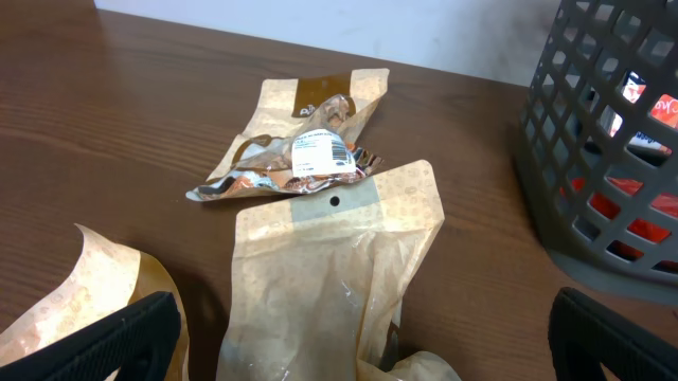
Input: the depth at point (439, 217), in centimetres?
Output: 22.7 cm
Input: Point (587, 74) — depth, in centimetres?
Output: 24.2 cm
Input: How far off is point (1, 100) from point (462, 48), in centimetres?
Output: 58.9 cm
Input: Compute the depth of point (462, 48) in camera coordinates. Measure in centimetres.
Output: 52.8 cm
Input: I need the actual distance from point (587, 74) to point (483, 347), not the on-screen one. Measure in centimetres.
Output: 20.3 cm
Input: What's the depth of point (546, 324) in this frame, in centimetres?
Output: 23.7 cm
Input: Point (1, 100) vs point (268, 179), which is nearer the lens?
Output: Point (268, 179)
